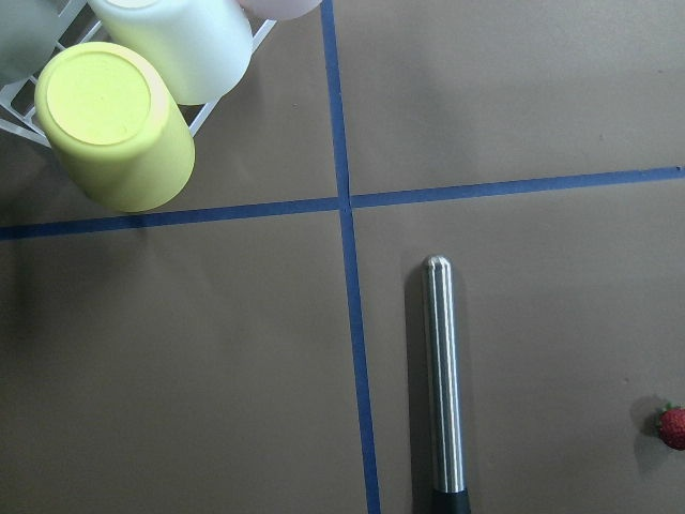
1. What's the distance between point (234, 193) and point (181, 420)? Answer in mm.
176 mm
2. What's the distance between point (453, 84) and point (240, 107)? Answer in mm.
165 mm
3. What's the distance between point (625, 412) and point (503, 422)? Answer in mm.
96 mm
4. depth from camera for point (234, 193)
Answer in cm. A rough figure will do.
38 cm
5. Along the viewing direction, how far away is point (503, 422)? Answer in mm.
383 mm
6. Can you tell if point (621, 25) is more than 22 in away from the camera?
No
